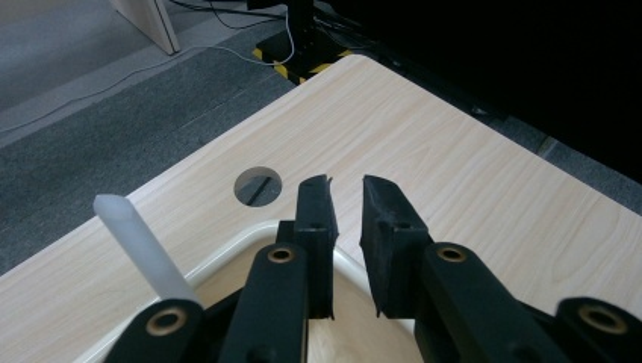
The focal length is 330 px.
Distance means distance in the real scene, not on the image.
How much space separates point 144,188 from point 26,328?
0.471 feet

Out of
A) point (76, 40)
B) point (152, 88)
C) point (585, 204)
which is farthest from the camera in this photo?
point (76, 40)

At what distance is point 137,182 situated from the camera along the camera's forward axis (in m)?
1.070

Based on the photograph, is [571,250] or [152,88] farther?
[152,88]

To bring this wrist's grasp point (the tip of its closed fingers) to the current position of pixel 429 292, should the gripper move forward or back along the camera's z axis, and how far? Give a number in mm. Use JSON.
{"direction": "back", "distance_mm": 48}

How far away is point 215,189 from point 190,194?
2.6cm

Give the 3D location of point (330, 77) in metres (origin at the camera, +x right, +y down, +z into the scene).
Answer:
(0.013, -0.136, 0.430)

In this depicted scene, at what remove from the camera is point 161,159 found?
112.1 centimetres

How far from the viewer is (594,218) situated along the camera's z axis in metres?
0.322

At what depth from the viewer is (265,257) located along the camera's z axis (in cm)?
7.0

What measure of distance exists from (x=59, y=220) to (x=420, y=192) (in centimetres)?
111.7

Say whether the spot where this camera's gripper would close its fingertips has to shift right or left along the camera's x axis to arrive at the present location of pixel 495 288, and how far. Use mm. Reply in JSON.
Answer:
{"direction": "right", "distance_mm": 22}

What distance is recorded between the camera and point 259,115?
1.286ft

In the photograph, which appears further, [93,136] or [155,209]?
[93,136]

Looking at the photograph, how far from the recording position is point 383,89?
16.44 inches

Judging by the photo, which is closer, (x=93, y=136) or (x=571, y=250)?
(x=571, y=250)

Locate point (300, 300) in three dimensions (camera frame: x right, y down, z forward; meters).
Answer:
(-0.004, 0.021, 0.058)

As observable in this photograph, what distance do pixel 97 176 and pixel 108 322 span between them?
1001 mm

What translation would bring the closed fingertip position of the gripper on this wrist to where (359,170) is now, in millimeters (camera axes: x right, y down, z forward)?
(31, -20, 237)

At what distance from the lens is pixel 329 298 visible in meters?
0.079

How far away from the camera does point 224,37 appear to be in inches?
59.28

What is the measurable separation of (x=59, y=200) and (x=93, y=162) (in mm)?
156

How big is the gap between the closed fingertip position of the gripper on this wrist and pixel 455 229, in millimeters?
236

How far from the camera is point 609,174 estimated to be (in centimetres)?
120.2

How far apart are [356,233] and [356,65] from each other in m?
0.246

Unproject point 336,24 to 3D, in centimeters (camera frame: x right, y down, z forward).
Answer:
(7.0, -69.6, 145.1)

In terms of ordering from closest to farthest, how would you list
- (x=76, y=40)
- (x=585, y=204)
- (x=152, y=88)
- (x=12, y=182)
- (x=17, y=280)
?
(x=17, y=280)
(x=585, y=204)
(x=12, y=182)
(x=152, y=88)
(x=76, y=40)
